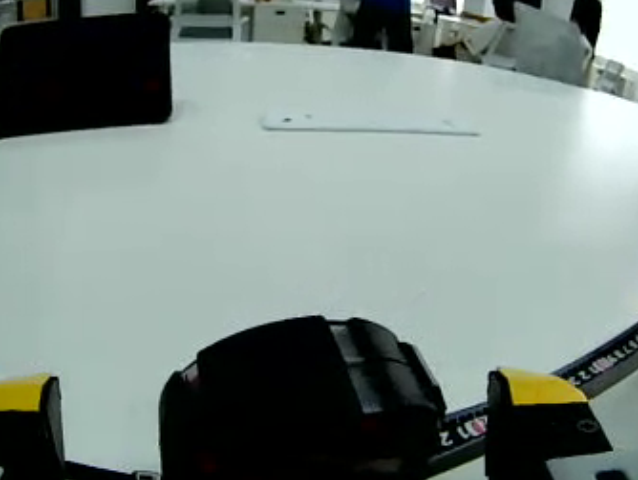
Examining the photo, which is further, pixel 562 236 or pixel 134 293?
pixel 562 236

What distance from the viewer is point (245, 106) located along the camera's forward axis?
1.608 feet

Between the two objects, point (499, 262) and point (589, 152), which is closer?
point (499, 262)

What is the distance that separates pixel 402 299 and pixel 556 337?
0.105m

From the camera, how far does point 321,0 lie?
301.7 centimetres

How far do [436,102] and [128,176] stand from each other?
1.625ft

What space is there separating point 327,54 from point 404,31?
216.3 cm

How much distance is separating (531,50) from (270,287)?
5.117ft

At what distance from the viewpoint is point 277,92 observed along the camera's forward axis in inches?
21.76

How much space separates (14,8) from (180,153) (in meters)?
6.343

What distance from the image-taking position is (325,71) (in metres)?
0.701

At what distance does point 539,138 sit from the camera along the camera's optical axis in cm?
54.9

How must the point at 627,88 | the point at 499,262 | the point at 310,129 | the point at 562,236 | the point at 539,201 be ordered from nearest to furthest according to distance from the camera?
the point at 499,262
the point at 562,236
the point at 539,201
the point at 310,129
the point at 627,88

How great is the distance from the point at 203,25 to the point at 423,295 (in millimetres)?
2788

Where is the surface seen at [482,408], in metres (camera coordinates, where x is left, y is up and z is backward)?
(-0.078, -0.082, -0.171)

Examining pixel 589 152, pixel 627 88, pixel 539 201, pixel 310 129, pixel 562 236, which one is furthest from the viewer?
pixel 627 88

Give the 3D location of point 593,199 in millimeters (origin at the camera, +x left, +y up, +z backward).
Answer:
(-318, 34, -391)

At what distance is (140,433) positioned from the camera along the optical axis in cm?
14.7

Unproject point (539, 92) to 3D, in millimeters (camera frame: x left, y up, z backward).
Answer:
(-575, 354, -881)

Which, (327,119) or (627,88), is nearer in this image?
(327,119)

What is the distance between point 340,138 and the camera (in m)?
0.438

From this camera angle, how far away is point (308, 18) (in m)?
2.833

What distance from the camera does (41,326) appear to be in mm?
178
